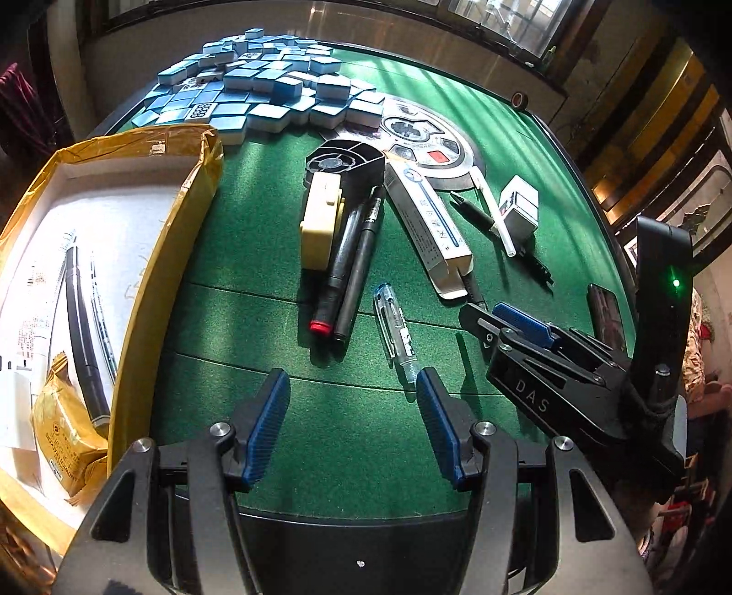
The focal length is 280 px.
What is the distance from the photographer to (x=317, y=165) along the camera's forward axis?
21.0 cm

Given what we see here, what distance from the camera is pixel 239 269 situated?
0.606 feet

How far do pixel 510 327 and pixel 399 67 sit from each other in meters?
0.609

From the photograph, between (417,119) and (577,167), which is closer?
(417,119)

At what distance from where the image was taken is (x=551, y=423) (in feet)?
0.286

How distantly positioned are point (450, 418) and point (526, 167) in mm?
456

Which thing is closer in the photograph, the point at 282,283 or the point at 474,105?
the point at 282,283

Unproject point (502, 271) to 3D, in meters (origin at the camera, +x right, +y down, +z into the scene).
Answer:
(0.141, -0.028, 0.237)

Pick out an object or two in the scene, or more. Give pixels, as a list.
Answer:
- small transparent blue-printed pen (395, 327)
- yellow snack packet (69, 434)

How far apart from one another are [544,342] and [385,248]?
13.9 cm

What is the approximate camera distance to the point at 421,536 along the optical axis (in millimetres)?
123

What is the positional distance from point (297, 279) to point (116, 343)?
0.133 m

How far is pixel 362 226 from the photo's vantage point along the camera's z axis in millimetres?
207

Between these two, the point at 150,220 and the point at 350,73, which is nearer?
the point at 150,220

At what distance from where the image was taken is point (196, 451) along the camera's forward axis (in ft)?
0.207

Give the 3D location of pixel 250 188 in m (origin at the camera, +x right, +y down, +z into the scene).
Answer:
(-0.087, -0.096, 0.219)

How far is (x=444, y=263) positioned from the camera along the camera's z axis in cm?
20.1

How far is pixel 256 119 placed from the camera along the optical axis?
24.5 centimetres
